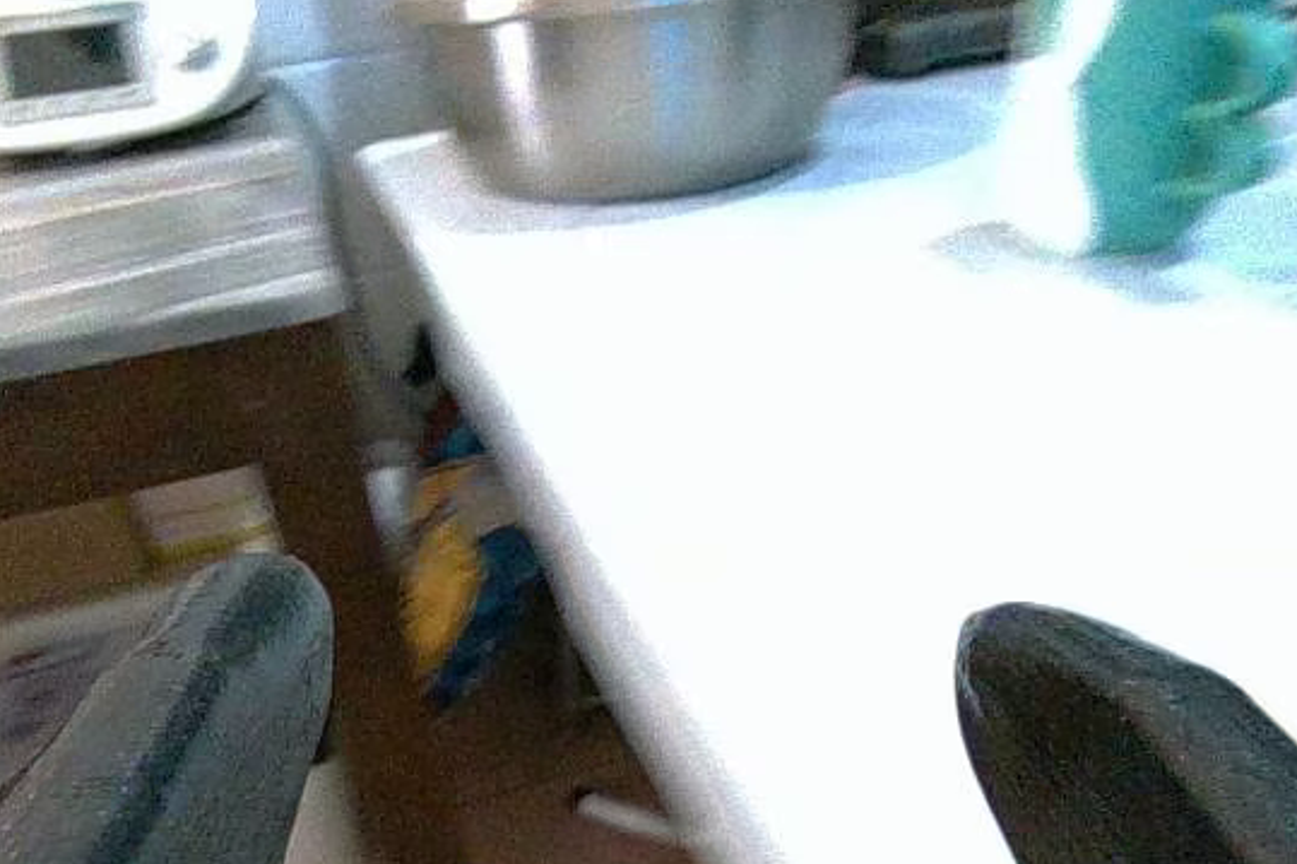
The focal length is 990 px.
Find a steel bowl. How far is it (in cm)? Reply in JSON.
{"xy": [585, 92], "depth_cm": 44.7}
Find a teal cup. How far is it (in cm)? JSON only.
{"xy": [1146, 83], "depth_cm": 29.8}
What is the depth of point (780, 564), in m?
0.234
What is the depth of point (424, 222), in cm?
50.3
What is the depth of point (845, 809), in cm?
17.4
